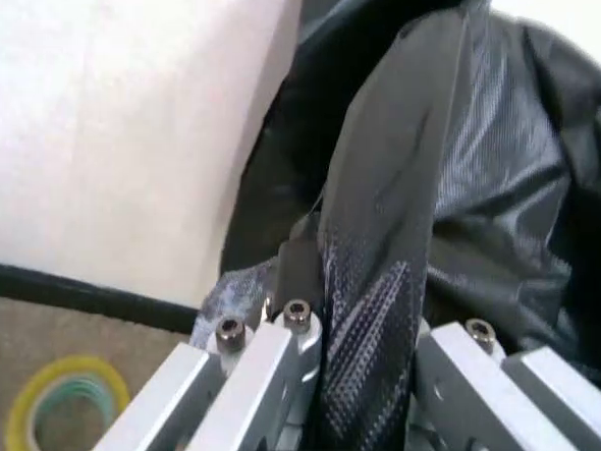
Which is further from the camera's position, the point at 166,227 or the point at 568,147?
the point at 166,227

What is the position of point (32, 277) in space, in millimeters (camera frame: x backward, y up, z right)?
(-434, -52, -355)

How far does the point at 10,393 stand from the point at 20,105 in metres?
0.275

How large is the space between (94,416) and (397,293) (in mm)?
496

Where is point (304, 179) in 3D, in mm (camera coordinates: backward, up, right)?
(-318, 33, 4)

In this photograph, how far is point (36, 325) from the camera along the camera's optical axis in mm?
451

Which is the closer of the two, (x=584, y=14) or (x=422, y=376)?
(x=422, y=376)

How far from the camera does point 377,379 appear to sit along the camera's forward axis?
0.275 ft

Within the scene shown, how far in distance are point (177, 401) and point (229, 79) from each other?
30.0cm

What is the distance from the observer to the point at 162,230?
1.388 feet

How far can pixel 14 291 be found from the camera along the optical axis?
44.1 centimetres

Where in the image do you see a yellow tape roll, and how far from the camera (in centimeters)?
[66, 415], 42.3 centimeters

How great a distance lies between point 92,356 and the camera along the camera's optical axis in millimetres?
432

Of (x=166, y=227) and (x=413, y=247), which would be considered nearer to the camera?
(x=413, y=247)

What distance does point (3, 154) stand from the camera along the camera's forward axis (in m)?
0.336

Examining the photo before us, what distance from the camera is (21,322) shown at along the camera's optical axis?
44.3cm

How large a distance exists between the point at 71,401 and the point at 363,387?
49.1 cm

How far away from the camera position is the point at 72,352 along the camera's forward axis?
0.459 metres
